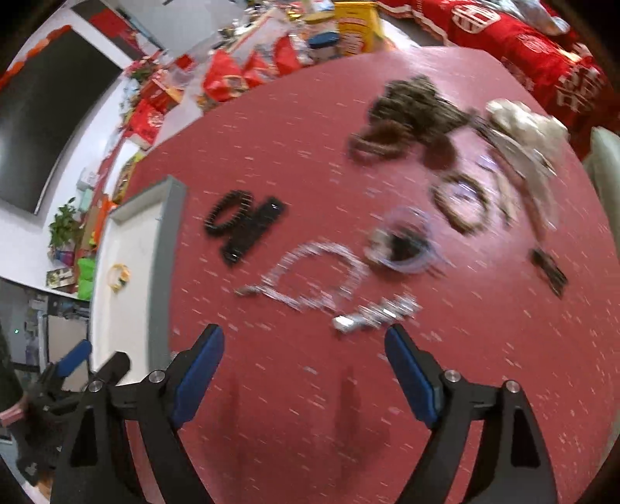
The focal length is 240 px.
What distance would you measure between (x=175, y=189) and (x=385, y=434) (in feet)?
1.152

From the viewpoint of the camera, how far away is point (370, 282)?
18.1 centimetres

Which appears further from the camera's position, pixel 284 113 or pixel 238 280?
pixel 284 113

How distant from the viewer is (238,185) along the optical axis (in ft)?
0.850

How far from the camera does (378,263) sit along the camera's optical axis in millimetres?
181

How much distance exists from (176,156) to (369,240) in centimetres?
35.7

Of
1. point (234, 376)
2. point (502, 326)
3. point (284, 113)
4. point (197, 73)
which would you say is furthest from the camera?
point (197, 73)

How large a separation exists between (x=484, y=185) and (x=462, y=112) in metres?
0.069

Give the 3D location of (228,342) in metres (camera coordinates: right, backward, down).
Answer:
(-0.072, -0.211, 0.074)

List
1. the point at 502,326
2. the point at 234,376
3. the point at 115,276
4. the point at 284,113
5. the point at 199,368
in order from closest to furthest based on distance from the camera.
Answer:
the point at 199,368
the point at 502,326
the point at 234,376
the point at 284,113
the point at 115,276

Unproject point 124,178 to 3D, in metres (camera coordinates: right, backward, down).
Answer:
(-1.280, -1.270, -0.613)

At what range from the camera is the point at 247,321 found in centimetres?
21.0

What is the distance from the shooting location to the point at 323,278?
0.195 m

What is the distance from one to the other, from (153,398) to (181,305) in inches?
8.08

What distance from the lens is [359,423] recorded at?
15.4 centimetres

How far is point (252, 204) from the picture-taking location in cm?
24.1

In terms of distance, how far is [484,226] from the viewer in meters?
0.155

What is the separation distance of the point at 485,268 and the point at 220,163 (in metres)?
0.319

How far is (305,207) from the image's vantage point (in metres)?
0.219

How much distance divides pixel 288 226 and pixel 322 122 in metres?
0.137

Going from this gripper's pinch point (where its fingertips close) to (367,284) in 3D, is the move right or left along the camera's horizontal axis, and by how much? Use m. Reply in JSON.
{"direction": "right", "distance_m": 0.049}

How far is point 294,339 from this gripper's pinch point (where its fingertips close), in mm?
67

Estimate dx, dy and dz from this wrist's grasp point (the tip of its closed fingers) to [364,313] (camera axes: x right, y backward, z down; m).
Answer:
(0.045, -0.045, 0.001)

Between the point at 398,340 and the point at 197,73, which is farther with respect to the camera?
the point at 197,73

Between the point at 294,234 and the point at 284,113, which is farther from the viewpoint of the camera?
the point at 284,113

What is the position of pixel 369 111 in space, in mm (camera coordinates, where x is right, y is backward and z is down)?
(75, -222, -173)

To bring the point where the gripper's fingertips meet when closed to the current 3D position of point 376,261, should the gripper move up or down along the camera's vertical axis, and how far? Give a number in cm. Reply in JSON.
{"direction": "up", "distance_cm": 3.9}
